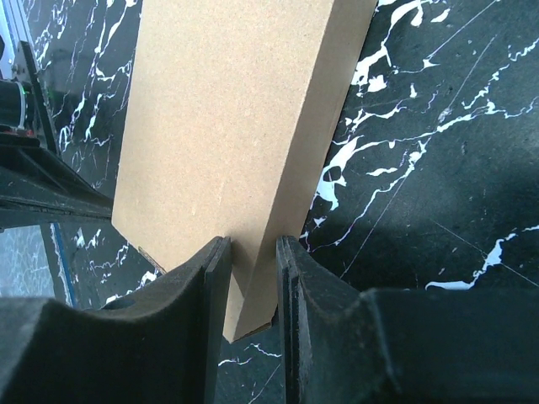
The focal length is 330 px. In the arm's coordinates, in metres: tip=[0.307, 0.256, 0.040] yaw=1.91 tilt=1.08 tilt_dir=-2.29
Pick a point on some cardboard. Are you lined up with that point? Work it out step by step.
Cardboard: at (240, 84)
Where the gripper would land, going straight down: (252, 242)
Gap right in the picture ≈ 0.000 m
Gap up in the picture ≈ 0.069 m
Picture right, in the arm's axes = (cos(yaw), sin(yaw)) = (cos(1.91), sin(1.91)) = (-0.333, 0.943)
Picture up, in the arm's axes = (-sin(yaw), cos(yaw)) = (-0.943, -0.333)
Move = gap right × picture right + gap up × picture up = 0.000 × (-0.333, 0.943) + 0.069 × (-0.943, -0.333) = (-0.065, -0.023) m
Target = tip + move = (0.307, 0.256) + (-0.065, -0.023) = (0.242, 0.233) m
Length of the move = √((-0.065)² + (-0.023)²) = 0.069 m
Lined up (within 0.02 m)? 0.069 ≥ 0.02, so no
